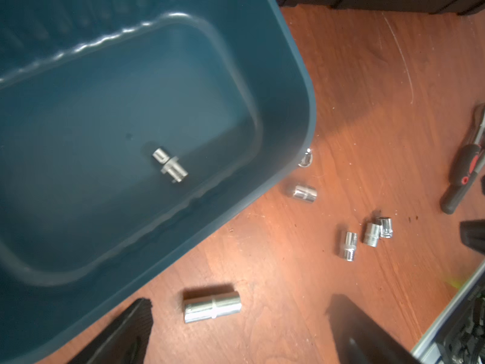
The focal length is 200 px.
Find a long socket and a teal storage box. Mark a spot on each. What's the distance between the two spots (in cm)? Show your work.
Long socket: pixel (211, 307), depth ~ 17.0 cm
Teal storage box: pixel (286, 79), depth ~ 15.3 cm
Gap in the image plane ~ 18.0 cm
Depth gap = 17.0 - 15.3 = 1.7 cm
Straight-line distance = sqrt(gap in the image plane**2 + depth gap**2) = sqrt(18.0**2 + 1.7**2) = 18.1 cm
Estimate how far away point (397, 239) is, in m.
0.265
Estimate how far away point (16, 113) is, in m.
0.140
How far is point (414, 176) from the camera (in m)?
0.276
